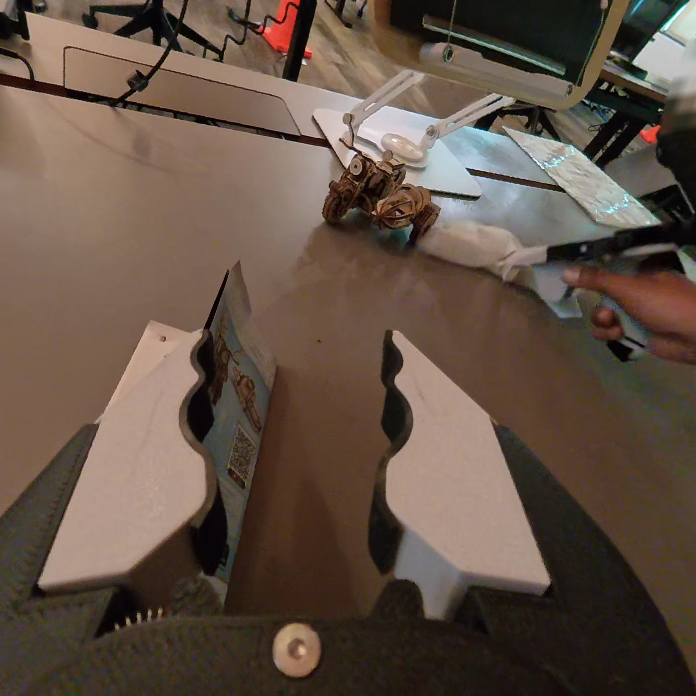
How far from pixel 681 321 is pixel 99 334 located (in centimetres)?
45.2

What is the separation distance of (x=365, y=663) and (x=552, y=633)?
28mm

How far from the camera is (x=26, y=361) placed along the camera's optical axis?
0.679 ft

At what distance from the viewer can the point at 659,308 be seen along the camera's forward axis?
380 mm

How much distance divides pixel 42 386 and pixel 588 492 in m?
0.381

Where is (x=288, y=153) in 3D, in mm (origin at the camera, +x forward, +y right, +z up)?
(475, -74, 222)

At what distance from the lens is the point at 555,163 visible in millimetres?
852

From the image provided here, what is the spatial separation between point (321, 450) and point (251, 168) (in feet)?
1.045

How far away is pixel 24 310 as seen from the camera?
8.87 inches

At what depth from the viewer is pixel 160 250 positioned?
301 millimetres

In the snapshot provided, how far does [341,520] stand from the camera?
0.743 ft

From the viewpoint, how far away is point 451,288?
1.413ft

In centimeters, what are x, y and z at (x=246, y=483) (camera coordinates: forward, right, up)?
(20.7, -5.7, -7.4)

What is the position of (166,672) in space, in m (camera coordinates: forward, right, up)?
(0.043, -0.022, -0.039)

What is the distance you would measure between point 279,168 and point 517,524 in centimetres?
45.0

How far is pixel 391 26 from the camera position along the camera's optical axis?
1.230 ft

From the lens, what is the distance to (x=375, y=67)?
338.8cm
